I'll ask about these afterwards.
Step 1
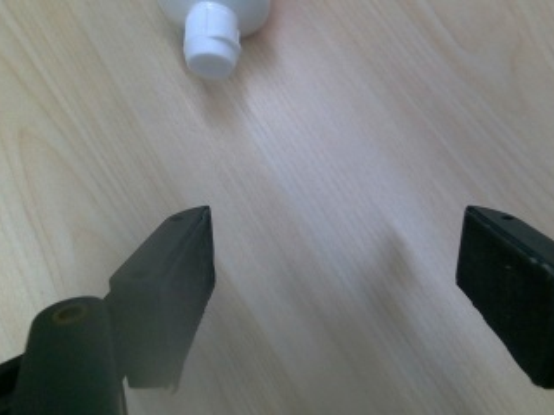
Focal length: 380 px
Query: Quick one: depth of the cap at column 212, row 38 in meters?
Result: Somewhere near 0.130 meters.
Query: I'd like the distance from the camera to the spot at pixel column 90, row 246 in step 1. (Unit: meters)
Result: 0.139 meters.
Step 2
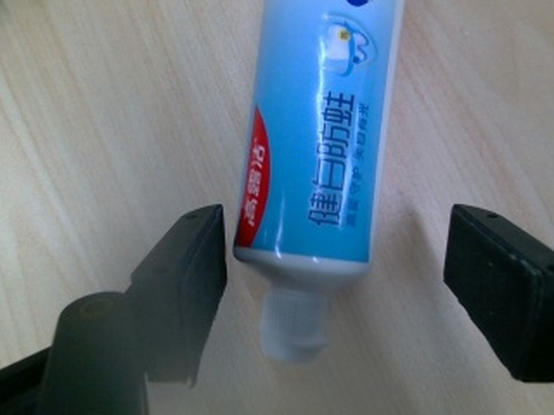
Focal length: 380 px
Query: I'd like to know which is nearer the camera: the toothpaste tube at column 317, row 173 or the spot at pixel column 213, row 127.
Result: The toothpaste tube at column 317, row 173, by the look of it.
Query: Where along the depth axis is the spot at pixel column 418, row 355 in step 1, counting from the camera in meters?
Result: It's about 0.127 meters away.
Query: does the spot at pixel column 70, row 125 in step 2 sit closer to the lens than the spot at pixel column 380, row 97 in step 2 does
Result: no
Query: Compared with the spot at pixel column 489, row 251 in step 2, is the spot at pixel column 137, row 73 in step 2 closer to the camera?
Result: no
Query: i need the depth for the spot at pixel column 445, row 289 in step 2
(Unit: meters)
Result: Maybe 0.119 meters.
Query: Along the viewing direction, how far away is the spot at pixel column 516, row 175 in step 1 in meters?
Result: The camera is 0.136 meters from the spot at pixel column 516, row 175 in step 1.
